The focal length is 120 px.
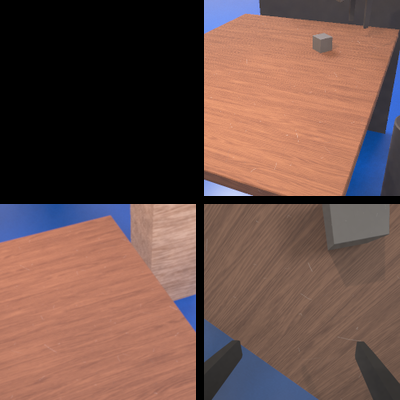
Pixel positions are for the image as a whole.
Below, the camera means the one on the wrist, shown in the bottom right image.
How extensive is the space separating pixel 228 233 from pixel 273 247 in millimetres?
59

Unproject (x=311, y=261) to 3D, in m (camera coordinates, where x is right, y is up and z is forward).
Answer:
(0.014, 0.056, 0.170)

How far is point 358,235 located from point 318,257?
2.55 inches

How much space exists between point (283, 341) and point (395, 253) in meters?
0.213

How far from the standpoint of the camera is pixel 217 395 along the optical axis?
4.188 ft

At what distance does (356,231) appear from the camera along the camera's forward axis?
11.0 cm

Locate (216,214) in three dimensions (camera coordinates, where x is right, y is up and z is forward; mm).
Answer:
(-106, 110, 166)

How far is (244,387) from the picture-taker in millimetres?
1220

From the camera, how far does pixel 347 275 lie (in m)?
0.171

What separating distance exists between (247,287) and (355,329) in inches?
7.04

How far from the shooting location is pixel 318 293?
7.18 inches

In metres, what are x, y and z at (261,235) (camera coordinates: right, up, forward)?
(-0.052, 0.087, 0.167)

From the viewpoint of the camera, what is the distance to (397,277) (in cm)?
16.5

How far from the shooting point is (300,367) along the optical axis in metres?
0.225

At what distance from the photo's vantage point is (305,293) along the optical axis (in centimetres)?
18.4

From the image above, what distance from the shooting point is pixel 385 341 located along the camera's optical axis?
0.640 ft
